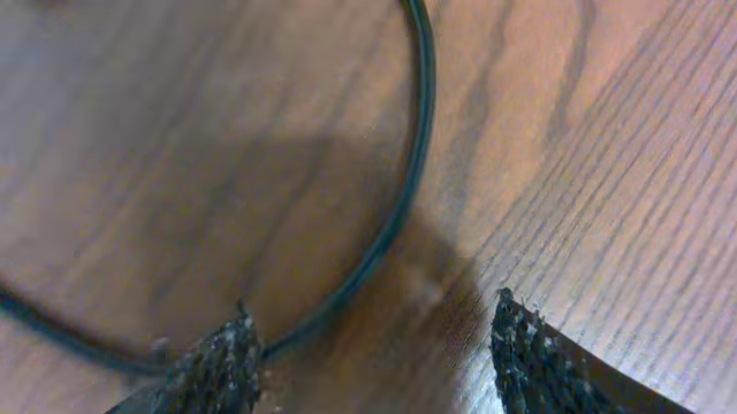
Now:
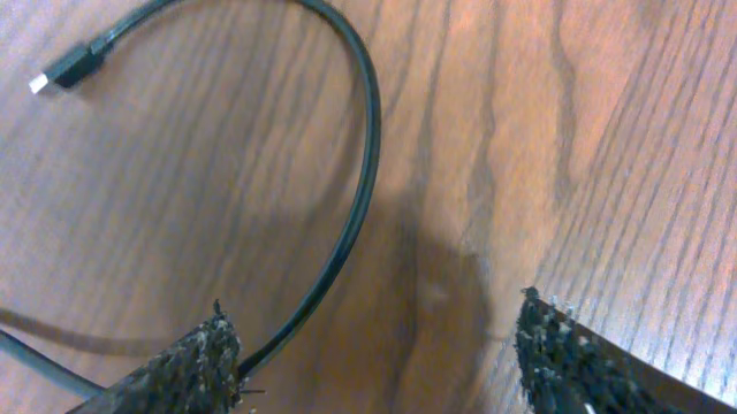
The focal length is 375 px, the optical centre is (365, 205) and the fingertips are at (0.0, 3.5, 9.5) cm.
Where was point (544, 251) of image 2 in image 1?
[522, 188]
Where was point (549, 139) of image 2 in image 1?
[555, 75]
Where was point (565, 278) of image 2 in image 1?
[537, 217]
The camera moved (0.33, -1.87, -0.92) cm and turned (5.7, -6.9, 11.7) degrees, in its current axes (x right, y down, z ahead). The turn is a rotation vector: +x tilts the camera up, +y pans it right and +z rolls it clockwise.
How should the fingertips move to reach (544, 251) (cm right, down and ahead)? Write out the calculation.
Match in image 1: (522, 188)
Lens distortion: small
Without the rotation = (522, 188) rotated by (-5.7, 6.9, -11.7) degrees = (574, 187)
Shift in y = 187 - 251 = -64 px
Pixels from centre = 187 - 205 = -18 px
Depth = (focal length × move down - pixels from centre × move ahead) / shift = (375 × (-1.87) - (-18) × (-0.92)) / (-64) = (-701.25 - 16.56) / (-64) = -717.81 / (-64) = 11.2 cm
Right of the camera = (x - centre x) × depth / focal length = (544 - 365) × 11.2 / 375 = 5.3 cm
Down from the camera = (y - centre y) × depth / focal length = (251 - 205) × 11.2 / 375 = 1.4 cm
From the fingertips = (right, down, depth) - fingertips = (5.3, 1.4, 11.2) - (0.0, 3.5, 9.5) = (5.3, -2.1, 1.7) cm
Would the fingertips close on that exact spot? no
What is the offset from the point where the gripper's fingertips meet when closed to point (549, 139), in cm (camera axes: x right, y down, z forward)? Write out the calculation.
Match in image 1: (555, 75)
Lens distortion: small
Without the rotation = (555, 75) rotated by (-5.7, 6.9, -11.7) degrees = (579, 67)
Shift in y = 67 - 139 = -72 px
Pixels from centre = 67 - 205 = -138 px
Depth = (focal length × move down - pixels from centre × move ahead) / shift = (375 × (-1.87) - (-138) × (-0.92)) / (-72) = (-701.25 - 126.96) / (-72) = -828.21 / (-72) = 11.5 cm
Right of the camera = (x - centre x) × depth / focal length = (549 - 365) × 11.5 / 375 = 5.6 cm
Down from the camera = (y - centre y) × depth / focal length = (139 - 205) × 11.5 / 375 = -2.0 cm
From the fingertips = (right, down, depth) - fingertips = (5.6, -2.0, 11.5) - (0.0, 3.5, 9.5) = (5.6, -5.5, 2.0) cm
Would the fingertips close on that exact spot? no
